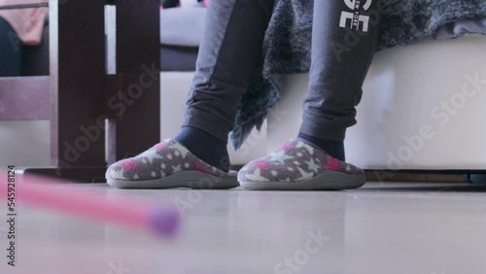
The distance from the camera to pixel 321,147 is 7.4 feet.
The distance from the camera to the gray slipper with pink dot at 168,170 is 7.5 feet.
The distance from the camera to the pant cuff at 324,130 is 7.3 feet.
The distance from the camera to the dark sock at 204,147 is 7.6 feet.
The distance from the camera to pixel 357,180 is 7.5 feet.
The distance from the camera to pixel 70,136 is 9.0 feet.
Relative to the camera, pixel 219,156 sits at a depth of 7.7 feet.
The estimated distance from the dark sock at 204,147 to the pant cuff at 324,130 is 0.8 feet.
